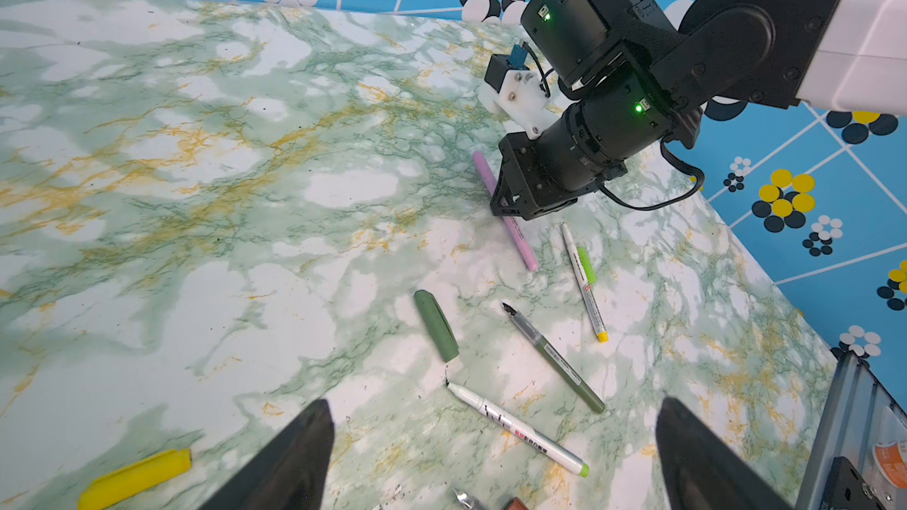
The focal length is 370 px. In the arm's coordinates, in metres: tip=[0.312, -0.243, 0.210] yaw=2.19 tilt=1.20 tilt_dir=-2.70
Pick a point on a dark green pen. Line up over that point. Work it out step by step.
Dark green pen: at (556, 362)
Spot straight below the gripper: (355, 489)
Offset right in the image: about 0.153 m
Offset up in the image: about 0.090 m
Image right, in the arm's axes = (cos(yaw), sin(yaw)) = (cos(2.19), sin(2.19)) = (-0.580, 0.814)
Image up, in the arm's axes = (-sin(yaw), cos(yaw)) = (-0.814, -0.580)
Move = offset right * image right + offset up * image up = 0.153 * (-0.580, 0.814) + 0.090 * (-0.814, -0.580) = (-0.162, 0.072) m
New position = tip + move = (0.312, -0.243) + (-0.162, 0.072) = (0.150, -0.171) m
Length of the move = sqrt((-0.162)^2 + 0.072^2) = 0.177 m
Lined up before the move (within 0.02 m)? 0.177 >= 0.02, so no
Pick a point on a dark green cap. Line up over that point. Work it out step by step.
Dark green cap: at (435, 326)
Spot straight below the gripper: (355, 489)
Offset right in the image: about 0.038 m
Offset up in the image: about 0.100 m
Image right, in the arm's axes = (cos(yaw), sin(yaw)) = (cos(2.19), sin(2.19)) = (-0.580, 0.814)
Image up, in the arm's axes = (-sin(yaw), cos(yaw)) = (-0.814, -0.580)
Move = offset right * image right + offset up * image up = 0.038 * (-0.580, 0.814) + 0.100 * (-0.814, -0.580) = (-0.103, -0.027) m
New position = tip + move = (0.312, -0.243) + (-0.103, -0.027) = (0.209, -0.270) m
Length of the move = sqrt((-0.103)^2 + (-0.027)^2) = 0.106 m
Lined up before the move (within 0.02 m)? 0.106 >= 0.02, so no
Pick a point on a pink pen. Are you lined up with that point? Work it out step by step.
Pink pen: at (518, 240)
Spot straight below the gripper: (355, 489)
Offset right in the image: about 0.117 m
Offset up in the image: about 0.198 m
Image right, in the arm's axes = (cos(yaw), sin(yaw)) = (cos(2.19), sin(2.19)) = (-0.580, 0.814)
Image up, in the arm's axes = (-sin(yaw), cos(yaw)) = (-0.814, -0.580)
Move = offset right * image right + offset up * image up = 0.117 * (-0.580, 0.814) + 0.198 * (-0.814, -0.580) = (-0.229, -0.020) m
New position = tip + move = (0.312, -0.243) + (-0.229, -0.020) = (0.083, -0.263) m
Length of the move = sqrt((-0.229)^2 + (-0.020)^2) = 0.230 m
Lined up (within 0.02 m)? 0.230 >= 0.02, so no
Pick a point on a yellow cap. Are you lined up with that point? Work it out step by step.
Yellow cap: at (132, 483)
Spot straight below the gripper: (355, 489)
Offset right in the image: about -0.110 m
Offset up in the image: about 0.000 m
Image right, in the arm's axes = (cos(yaw), sin(yaw)) = (cos(2.19), sin(2.19)) = (-0.580, 0.814)
Image up, in the arm's axes = (-sin(yaw), cos(yaw)) = (-0.814, -0.580)
Move = offset right * image right + offset up * image up = -0.110 * (-0.580, 0.814) + 0.000 * (-0.814, -0.580) = (0.064, -0.090) m
New position = tip + move = (0.312, -0.243) + (0.064, -0.090) = (0.376, -0.333) m
Length of the move = sqrt(0.064^2 + (-0.090)^2) = 0.110 m
Lined up (within 0.02 m)? 0.110 >= 0.02, so no
